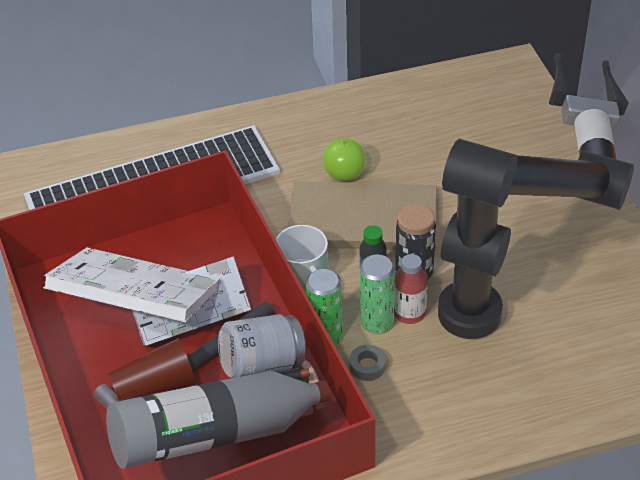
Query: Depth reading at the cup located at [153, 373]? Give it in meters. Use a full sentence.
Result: The cup located at [153, 373] appears at a camera distance of 1.84 metres.
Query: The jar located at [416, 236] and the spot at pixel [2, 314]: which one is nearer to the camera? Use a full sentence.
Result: Comparing the jar located at [416, 236] with the spot at pixel [2, 314], the nearer to the camera is the jar located at [416, 236].
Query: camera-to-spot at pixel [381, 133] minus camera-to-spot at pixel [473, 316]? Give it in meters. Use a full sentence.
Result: Along the viewing axis, the spot at pixel [381, 133] lies beyond the spot at pixel [473, 316] by 0.35 metres.
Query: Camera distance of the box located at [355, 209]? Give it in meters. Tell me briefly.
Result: The depth of the box located at [355, 209] is 2.14 metres.
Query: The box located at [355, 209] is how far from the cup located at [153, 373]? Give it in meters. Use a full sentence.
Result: The real-world distance between the cup located at [153, 373] and the box located at [355, 209] is approximately 0.50 metres.
